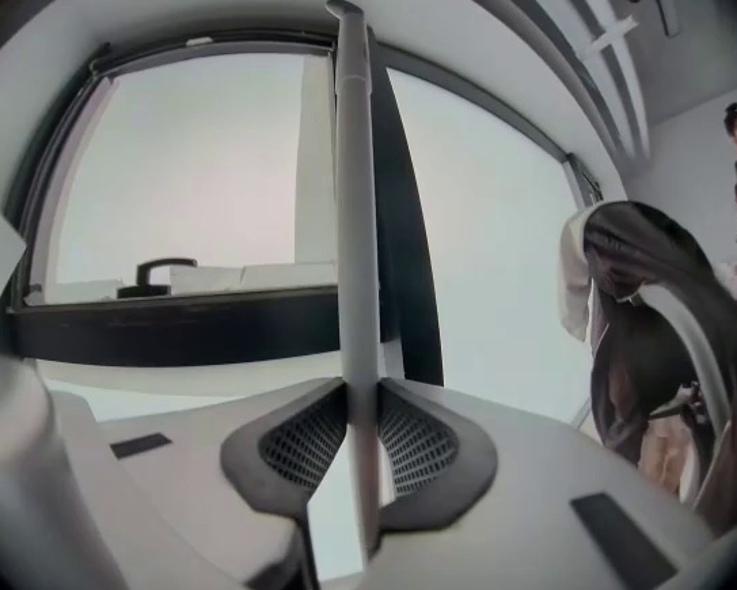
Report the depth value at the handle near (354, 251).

About 10.1 centimetres from the camera.

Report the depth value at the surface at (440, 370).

About 31.9 centimetres from the camera.

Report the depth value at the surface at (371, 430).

About 10.5 centimetres from the camera.

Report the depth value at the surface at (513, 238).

About 58.9 centimetres from the camera.

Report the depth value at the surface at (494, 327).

About 51.3 centimetres from the camera.

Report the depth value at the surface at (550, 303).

About 64.8 centimetres from the camera.

